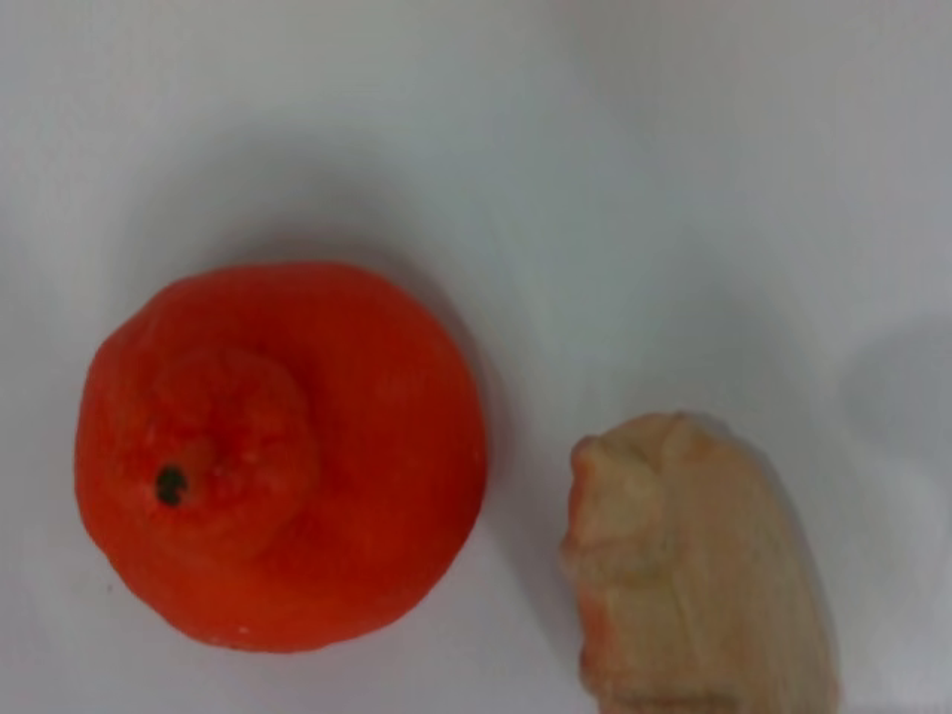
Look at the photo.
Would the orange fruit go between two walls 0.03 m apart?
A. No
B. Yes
A.
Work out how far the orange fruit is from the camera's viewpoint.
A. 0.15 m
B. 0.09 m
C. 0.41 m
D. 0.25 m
A.
